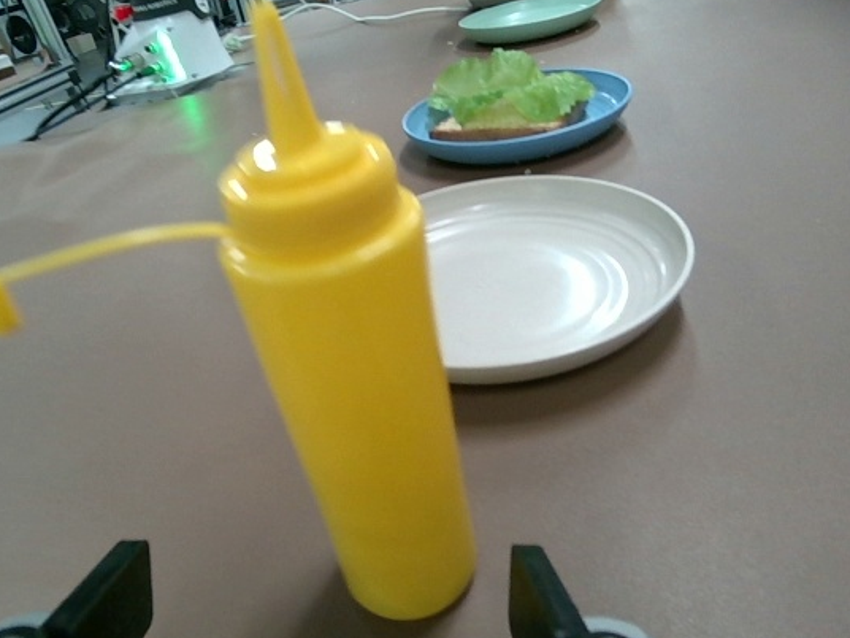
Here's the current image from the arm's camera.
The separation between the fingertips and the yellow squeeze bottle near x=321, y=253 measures 0.08 meters.
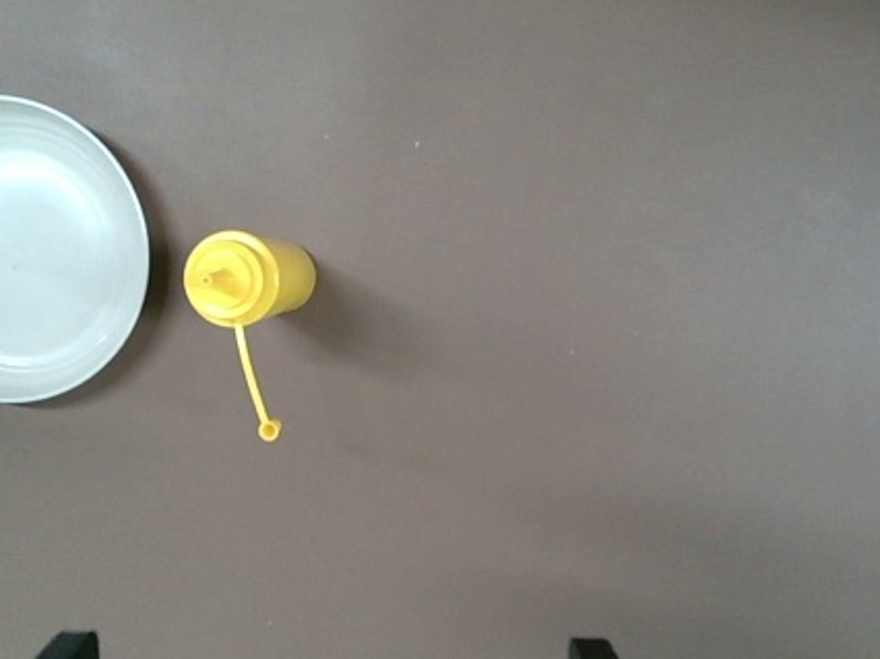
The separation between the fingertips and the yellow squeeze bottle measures 0.27 meters.
